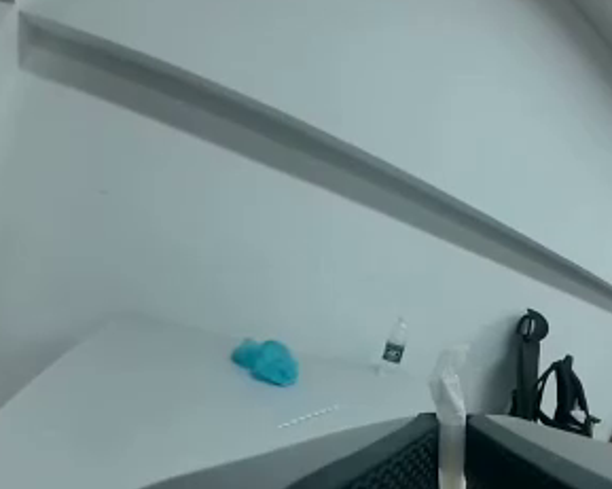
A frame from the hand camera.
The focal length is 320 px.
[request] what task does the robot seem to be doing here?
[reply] holding up a whitish, plastic-looking item, maybe tidying the table
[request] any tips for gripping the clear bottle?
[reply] Grip it gently around the middle so it doesn't crush or tip over.
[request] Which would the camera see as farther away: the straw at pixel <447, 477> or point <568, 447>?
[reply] The straw at pixel <447, 477>
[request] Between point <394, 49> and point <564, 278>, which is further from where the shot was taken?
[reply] Point <564, 278>
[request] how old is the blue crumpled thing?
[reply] can't tell from a photo
